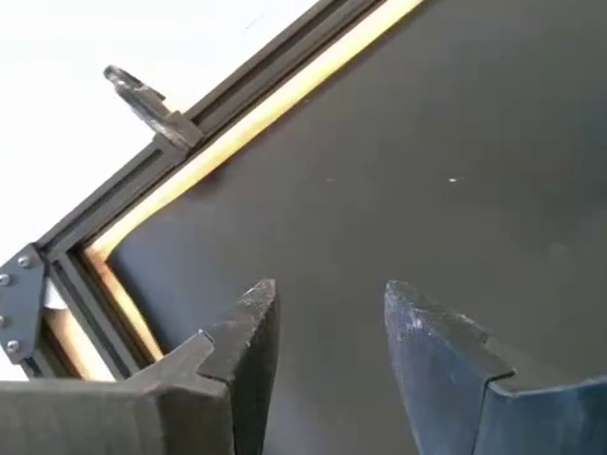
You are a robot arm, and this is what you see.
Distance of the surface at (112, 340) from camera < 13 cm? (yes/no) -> no
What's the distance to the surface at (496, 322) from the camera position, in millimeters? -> 240 mm
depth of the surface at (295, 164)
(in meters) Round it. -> 0.26 m
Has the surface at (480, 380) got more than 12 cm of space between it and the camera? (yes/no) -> no
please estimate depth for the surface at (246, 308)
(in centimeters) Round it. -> 8 cm
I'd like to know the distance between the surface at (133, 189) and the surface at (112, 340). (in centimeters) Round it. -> 10 cm
